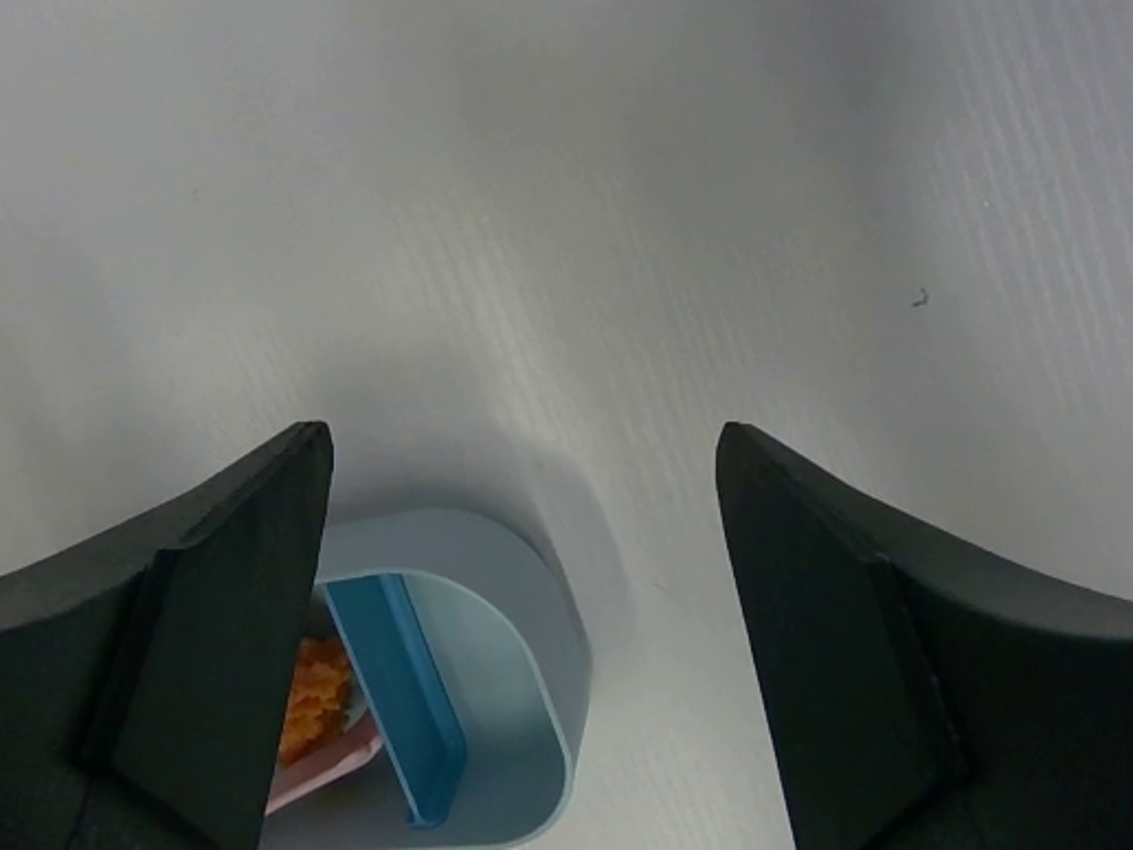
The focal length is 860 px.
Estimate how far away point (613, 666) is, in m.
0.279
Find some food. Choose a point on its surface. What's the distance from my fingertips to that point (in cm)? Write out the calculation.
Where the fingertips would meet: pixel (521, 444), depth: about 14.9 cm
Food: pixel (319, 697), depth: about 28.2 cm
Ahead = object depth - fingertip depth = 28.2 - 14.9 = 13.3 cm
Right of the fingertips: about -6.8 cm
Down from the fingertips: about 10.1 cm
Straight-line distance = sqrt(ahead^2 + right^2 + down^2) = sqrt(13.3^2 + (-6.8)^2 + 10.1^2) = 18.0 cm
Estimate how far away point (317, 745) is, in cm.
28.5
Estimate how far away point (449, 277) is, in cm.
25.1
